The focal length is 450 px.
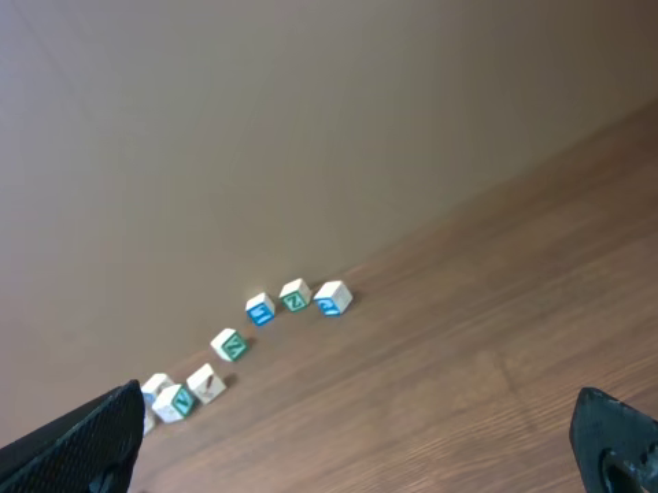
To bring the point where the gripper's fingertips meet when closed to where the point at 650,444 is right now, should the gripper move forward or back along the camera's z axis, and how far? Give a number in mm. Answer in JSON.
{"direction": "back", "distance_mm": 27}

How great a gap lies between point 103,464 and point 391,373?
13.32 inches

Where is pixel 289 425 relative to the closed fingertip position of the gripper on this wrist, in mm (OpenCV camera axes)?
(-42, 131, 320)

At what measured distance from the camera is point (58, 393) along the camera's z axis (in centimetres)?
70.7

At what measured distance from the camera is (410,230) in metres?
0.629

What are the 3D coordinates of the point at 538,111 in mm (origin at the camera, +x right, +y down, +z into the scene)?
(279, -180, 573)

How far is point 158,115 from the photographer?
56.3 centimetres

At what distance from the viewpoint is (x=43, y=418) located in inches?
28.43

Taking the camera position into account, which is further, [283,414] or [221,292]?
[221,292]

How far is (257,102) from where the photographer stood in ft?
1.840

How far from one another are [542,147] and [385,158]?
0.710 ft

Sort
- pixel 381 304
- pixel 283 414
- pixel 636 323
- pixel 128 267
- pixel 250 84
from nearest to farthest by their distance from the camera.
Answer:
pixel 636 323
pixel 283 414
pixel 381 304
pixel 250 84
pixel 128 267

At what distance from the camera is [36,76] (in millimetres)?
543

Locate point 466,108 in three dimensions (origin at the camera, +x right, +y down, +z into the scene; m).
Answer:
(0.181, -0.180, 0.570)

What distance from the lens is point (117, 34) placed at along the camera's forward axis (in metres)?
0.529

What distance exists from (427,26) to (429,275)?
0.304 metres

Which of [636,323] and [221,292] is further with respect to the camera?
[221,292]

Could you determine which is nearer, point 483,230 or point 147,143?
point 483,230

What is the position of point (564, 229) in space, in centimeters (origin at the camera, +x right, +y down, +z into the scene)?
(24.1, -1.8, 44.0)

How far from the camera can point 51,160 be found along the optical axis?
1.900ft

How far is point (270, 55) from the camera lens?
1.778 ft

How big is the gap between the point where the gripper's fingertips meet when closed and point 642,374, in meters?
0.261

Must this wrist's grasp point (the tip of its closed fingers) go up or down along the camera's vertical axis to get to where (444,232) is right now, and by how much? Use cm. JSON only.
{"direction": "up", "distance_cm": 5.3}

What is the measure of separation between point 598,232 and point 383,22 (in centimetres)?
34.4

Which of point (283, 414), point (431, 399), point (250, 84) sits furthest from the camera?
point (250, 84)

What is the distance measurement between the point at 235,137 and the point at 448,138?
280 mm

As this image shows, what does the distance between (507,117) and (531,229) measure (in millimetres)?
186
